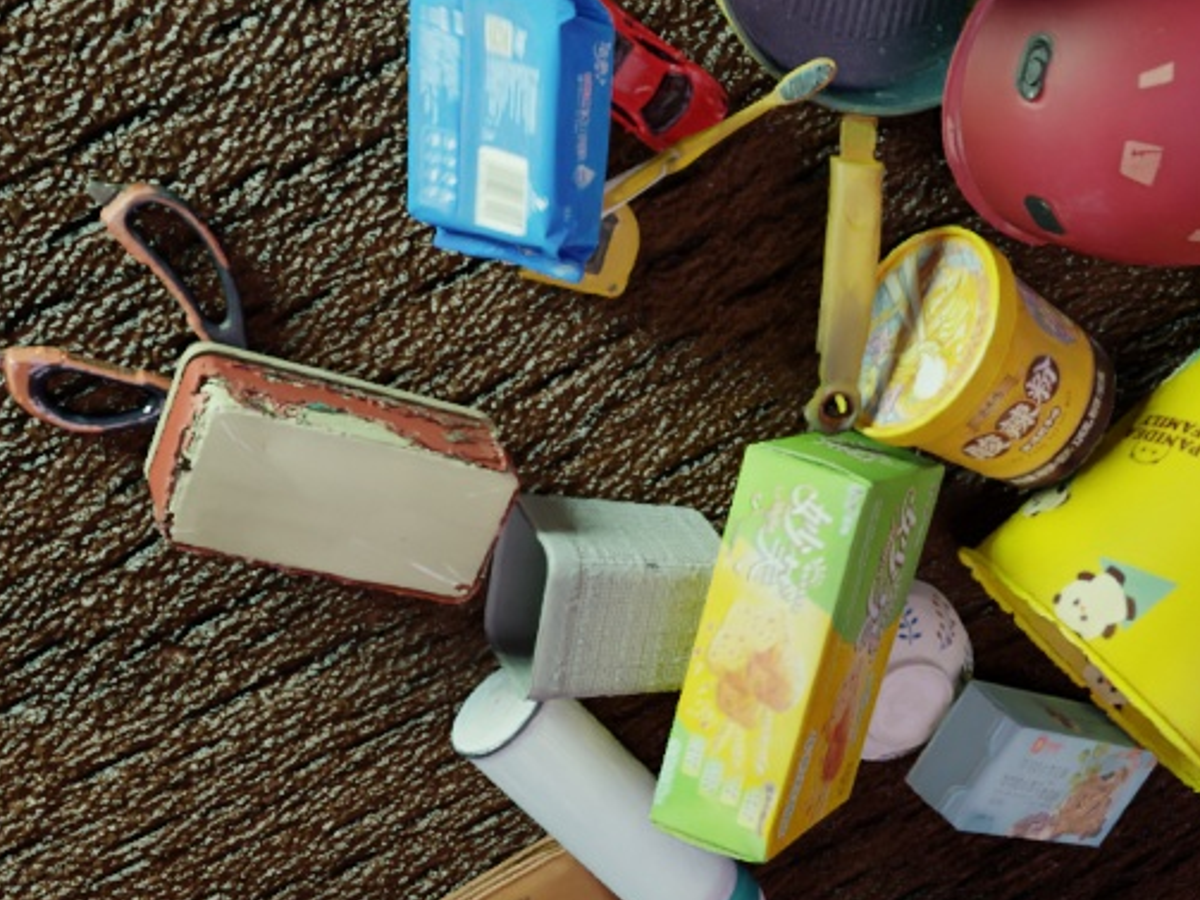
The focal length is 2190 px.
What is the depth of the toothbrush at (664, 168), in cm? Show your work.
Edge pixels: (542, 277), (819, 59)
True size parallel to the image plane ~ 17.1 cm
Size in pixels = sqrt((819 - 542)**2 + (277 - 59)**2) = 352 px
Distance = focal length * true size / size in pixels = 2190 * 17.1 / 352 = 106.4 cm
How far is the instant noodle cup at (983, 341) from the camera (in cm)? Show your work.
Edge pixels: (980, 234), (980, 475)
True size parallel to the image plane ~ 12.9 cm
Size in pixels = 475 - 234 = 241 px
Distance = focal length * true size / size in pixels = 2190 * 12.9 / 241 = 117.2 cm
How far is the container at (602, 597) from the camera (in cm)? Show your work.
Edge pixels: (485, 598), (705, 597)
True size parallel to the image plane ~ 11.8 cm
Size in pixels = sqrt((705 - 485)**2 + (598 - 597)**2) = 220 px
Distance = focal length * true size / size in pixels = 2190 * 11.8 / 220 = 117.5 cm
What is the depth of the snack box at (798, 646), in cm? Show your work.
Edge pixels: (852, 434), (733, 858)
True size parallel to the image plane ~ 23.4 cm
Size in pixels = sqrt((852 - 733)**2 + (858 - 434)**2) = 440 px
Distance = focal length * true size / size in pixels = 2190 * 23.4 / 440 = 116.5 cm
